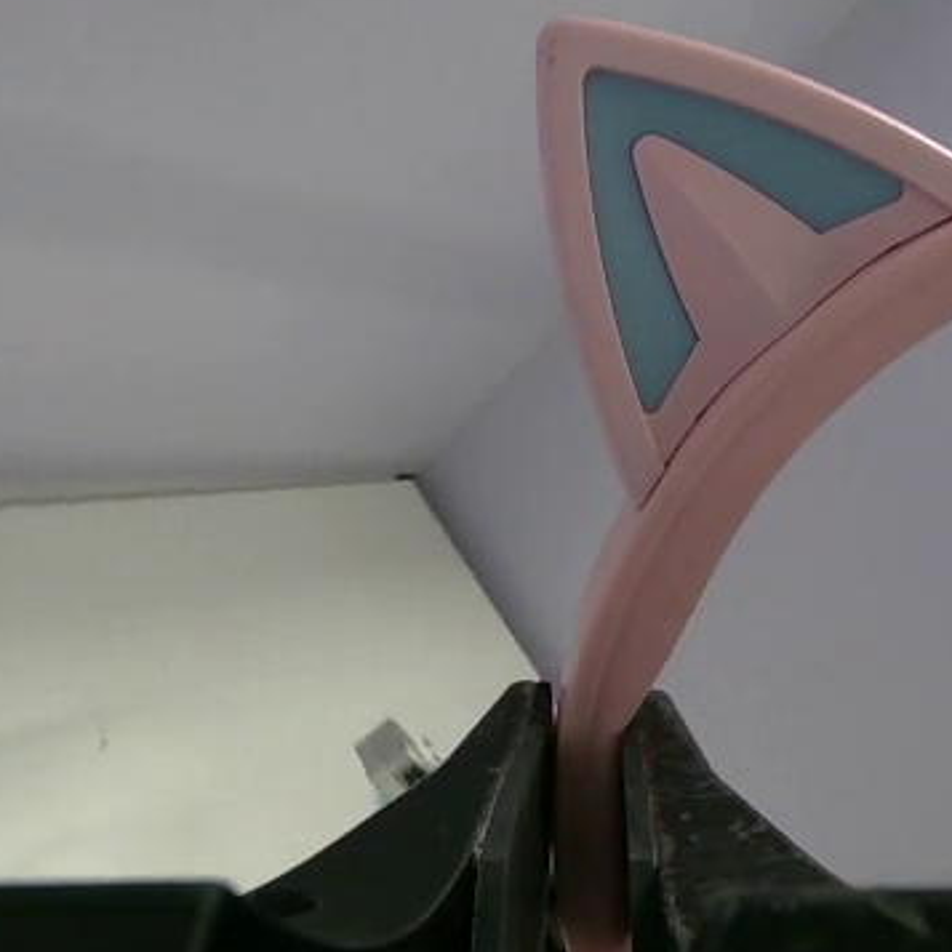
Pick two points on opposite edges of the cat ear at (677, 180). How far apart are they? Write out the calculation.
Real span ≈ 4.2 cm
Endpoints: (549, 30), (795, 318)
Apparent span = sqrt((795 - 549)^2 + (318 - 30)^2) = 379 px
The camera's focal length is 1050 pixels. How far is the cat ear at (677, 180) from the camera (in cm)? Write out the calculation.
Depth = focal length * real span / apparent span = 1050 * 4.2 / 379 = 11.6 cm
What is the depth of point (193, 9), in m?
0.510
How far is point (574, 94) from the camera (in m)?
0.115
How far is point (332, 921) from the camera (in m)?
0.070
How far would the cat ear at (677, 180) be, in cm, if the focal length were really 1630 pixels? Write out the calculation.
Depth = focal length * real span / apparent span = 1630 * 4.2 / 379 = 18.1 cm
